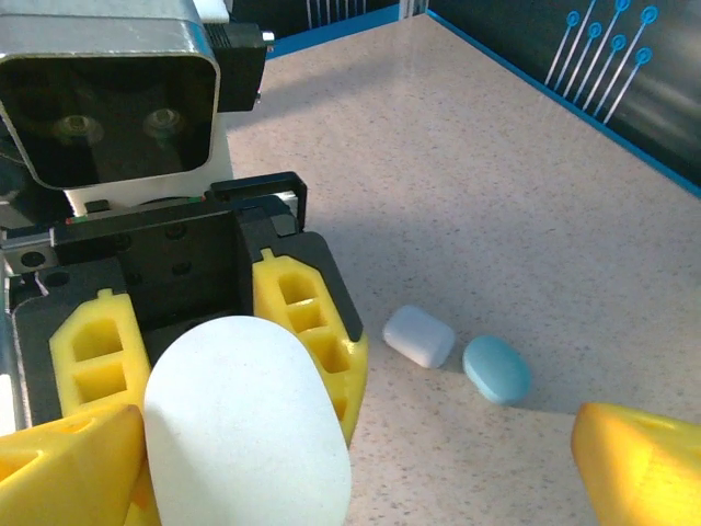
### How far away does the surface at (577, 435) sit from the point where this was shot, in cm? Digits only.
9.2

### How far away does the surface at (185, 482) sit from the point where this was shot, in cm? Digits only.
8.6

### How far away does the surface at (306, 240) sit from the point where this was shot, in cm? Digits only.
14.1

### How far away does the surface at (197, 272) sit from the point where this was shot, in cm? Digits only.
15.1

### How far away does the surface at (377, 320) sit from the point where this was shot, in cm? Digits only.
40.3

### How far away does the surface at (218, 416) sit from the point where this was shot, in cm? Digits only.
9.2

